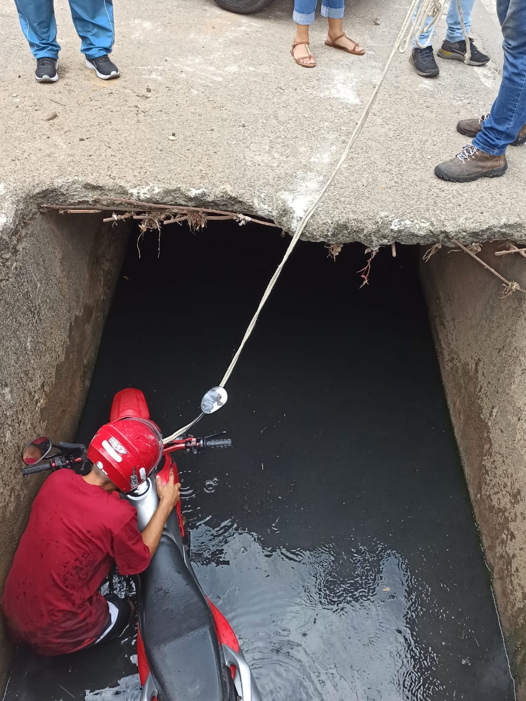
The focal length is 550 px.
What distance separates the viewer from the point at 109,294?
4.94m

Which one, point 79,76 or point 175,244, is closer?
point 79,76

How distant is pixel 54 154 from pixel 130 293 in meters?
1.97

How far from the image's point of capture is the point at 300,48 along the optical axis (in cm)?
431

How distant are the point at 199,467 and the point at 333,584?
1.23 meters

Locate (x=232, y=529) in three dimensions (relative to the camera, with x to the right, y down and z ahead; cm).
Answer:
(-21, 121, 366)

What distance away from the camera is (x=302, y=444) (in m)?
4.14

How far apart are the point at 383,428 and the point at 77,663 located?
2.61 metres

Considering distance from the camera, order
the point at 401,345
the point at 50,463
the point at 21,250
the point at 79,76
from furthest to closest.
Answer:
the point at 401,345, the point at 79,76, the point at 21,250, the point at 50,463

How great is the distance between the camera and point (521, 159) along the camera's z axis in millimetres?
3628

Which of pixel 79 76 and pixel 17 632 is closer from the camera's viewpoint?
pixel 17 632

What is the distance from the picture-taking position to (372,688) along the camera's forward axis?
3058 millimetres

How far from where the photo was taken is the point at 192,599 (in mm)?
2914

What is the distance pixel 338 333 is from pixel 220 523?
208 centimetres

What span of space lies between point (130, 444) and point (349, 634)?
1853 mm

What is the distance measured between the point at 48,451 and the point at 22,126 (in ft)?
7.00

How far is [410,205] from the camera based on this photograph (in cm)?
317

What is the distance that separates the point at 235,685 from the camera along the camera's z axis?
2.66 metres

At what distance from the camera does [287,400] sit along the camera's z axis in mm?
4410

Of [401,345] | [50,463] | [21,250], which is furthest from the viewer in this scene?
[401,345]

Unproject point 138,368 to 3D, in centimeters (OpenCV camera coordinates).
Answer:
(-104, 15, 457)

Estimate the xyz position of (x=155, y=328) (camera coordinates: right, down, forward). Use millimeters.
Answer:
(-958, -195, 4878)
